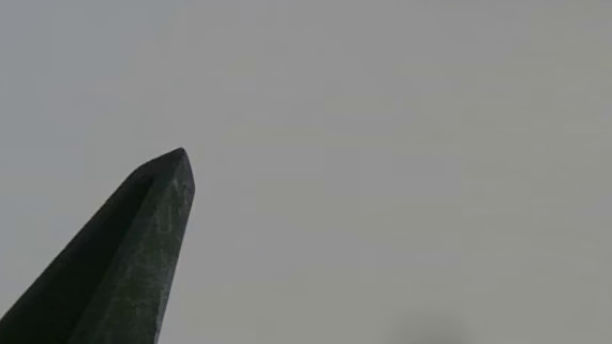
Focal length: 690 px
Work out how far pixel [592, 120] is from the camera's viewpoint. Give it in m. Pixel [592, 120] sits about 0.267 metres away.
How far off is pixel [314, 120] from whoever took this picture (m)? 0.280 metres, roughly.
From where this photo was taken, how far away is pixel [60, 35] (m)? About 0.339 metres.
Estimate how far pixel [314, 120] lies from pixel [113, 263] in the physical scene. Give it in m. About 0.190 metres, straight-line.
